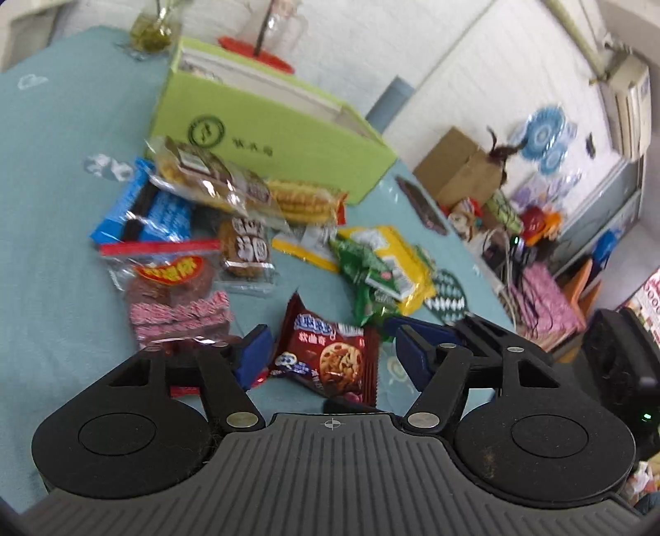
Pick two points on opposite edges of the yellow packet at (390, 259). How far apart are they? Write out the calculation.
Physical size ≈ 10.4 cm
Edges: (365, 227), (423, 301)
Size in pixels = √((423 − 365)² + (301 − 227)²) = 94 px
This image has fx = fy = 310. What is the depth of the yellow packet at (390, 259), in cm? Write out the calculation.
Depth = focal length × physical size / size in pixels = 310 × 10.4 / 94 = 34.3 cm
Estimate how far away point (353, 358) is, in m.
0.203
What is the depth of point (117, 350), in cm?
13.4
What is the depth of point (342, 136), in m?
0.317
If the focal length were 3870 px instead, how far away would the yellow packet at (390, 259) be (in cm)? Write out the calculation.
Depth = focal length × physical size / size in pixels = 3870 × 10.4 / 94 = 428.2 cm
